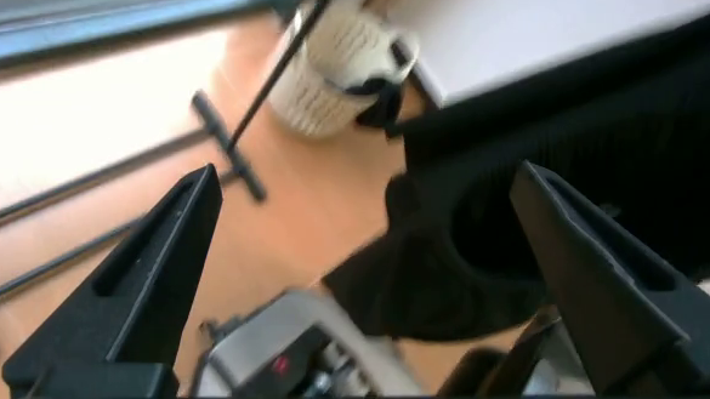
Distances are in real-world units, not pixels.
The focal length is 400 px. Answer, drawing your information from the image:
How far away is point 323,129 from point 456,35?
82.4 cm

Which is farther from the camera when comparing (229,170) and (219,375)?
(229,170)

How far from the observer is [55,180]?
0.97m

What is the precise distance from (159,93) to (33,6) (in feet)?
1.19

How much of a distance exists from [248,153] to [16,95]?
0.63 m

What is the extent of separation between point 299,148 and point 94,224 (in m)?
0.70

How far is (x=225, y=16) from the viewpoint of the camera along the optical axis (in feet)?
4.63

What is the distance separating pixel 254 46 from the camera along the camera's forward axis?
4.818 feet

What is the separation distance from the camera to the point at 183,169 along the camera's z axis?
116.5cm

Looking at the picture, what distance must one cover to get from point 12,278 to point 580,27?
1.85m

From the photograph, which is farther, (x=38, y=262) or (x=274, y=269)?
(x=274, y=269)

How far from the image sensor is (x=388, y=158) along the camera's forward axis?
1688mm

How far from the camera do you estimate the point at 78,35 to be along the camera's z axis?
1.05m

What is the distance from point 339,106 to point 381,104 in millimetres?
196

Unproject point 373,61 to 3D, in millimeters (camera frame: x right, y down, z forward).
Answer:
(68, -520, 1470)

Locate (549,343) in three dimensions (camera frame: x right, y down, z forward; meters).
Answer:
(0.222, 0.165, 0.459)

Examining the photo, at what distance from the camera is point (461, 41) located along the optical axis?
5.592 feet

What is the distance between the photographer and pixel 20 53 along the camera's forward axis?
0.97m

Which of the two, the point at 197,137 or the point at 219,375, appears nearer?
the point at 219,375

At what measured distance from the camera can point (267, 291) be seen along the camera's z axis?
47.00 inches

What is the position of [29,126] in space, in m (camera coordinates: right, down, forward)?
(-0.835, -0.187, 0.970)
